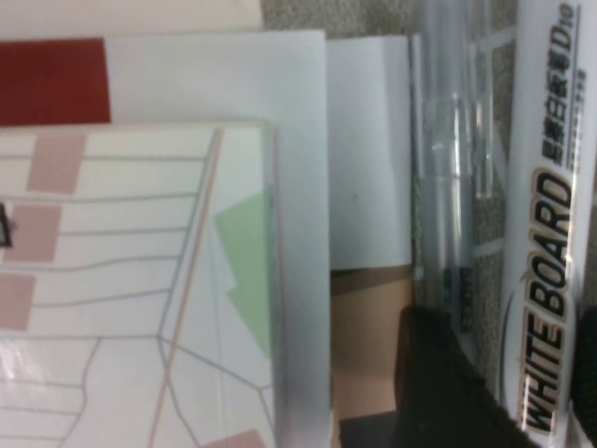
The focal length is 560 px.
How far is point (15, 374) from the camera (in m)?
0.093
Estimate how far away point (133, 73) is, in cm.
9.3
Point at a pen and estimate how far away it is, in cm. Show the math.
Position in the image: (454, 121)
Endpoints: (419, 181), (491, 178)
Size in pixels = sqrt((491 - 419)^2 + (181 - 178)^2) = 72 px
Actual size: about 1.5 cm
Distance = focal length * actual size / size in pixels = 560 * 1.5 / 72 = 11.7 cm
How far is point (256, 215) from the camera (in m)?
0.087
